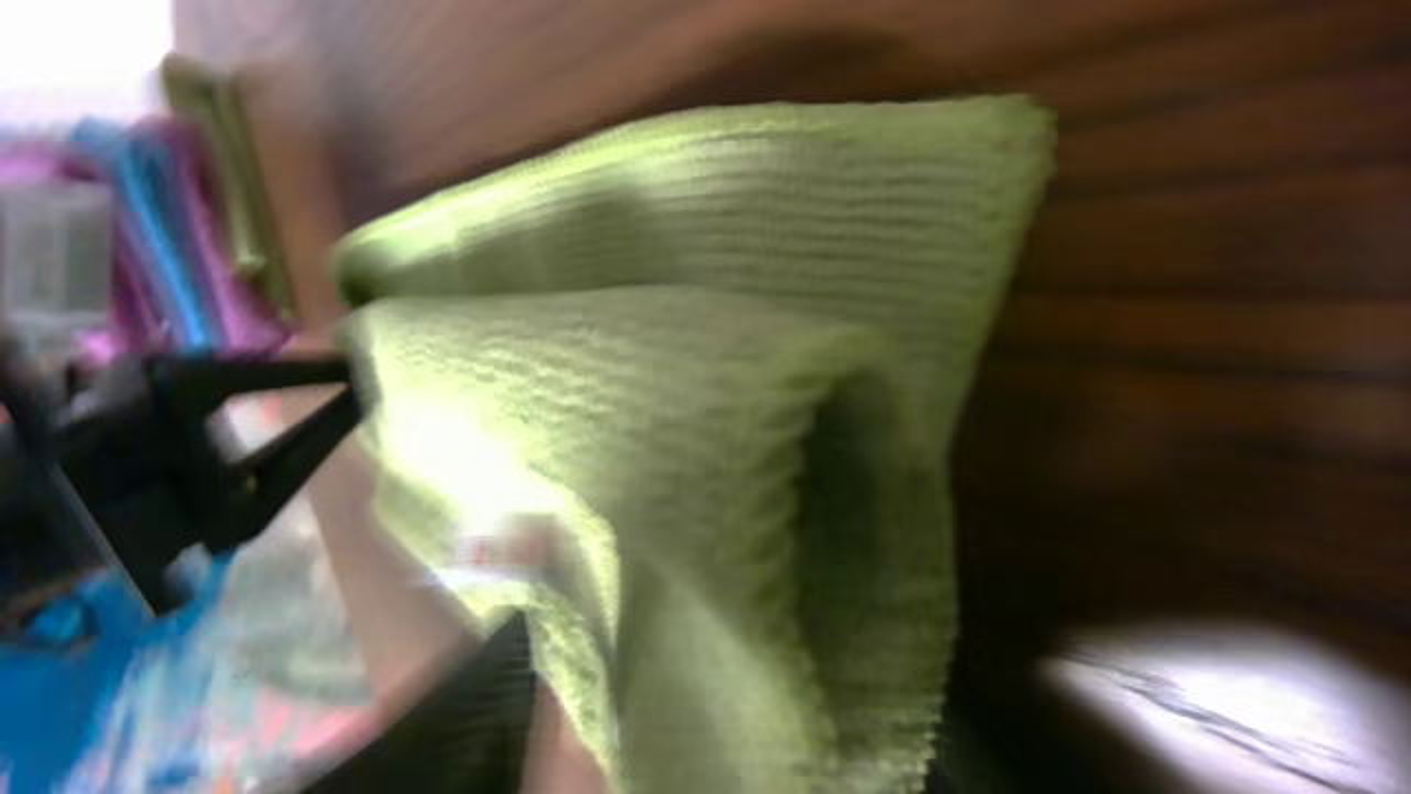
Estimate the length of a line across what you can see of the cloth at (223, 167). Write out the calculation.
Physical size: about 14.3 cm
Edges: (193, 62), (258, 289)
Apparent size = sqrt((258 - 193)^2 + (289 - 62)^2) = 236 px
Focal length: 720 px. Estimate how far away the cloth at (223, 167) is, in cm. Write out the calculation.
Distance from the camera = focal length * physical size / apparent size = 720 * 14.3 / 236 = 43.6 cm
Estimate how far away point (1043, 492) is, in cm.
7.0
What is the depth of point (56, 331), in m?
0.205
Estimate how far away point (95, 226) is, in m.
0.207
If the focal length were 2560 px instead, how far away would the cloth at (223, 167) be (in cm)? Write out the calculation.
Distance from the camera = focal length * physical size / apparent size = 2560 * 14.3 / 236 = 155.1 cm
